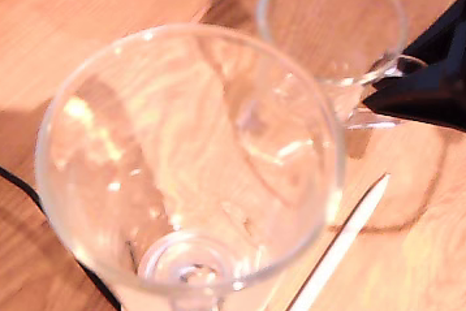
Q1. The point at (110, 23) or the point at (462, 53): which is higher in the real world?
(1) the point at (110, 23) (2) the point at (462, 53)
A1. (2)

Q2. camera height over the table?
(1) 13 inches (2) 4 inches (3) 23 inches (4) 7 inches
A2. (1)

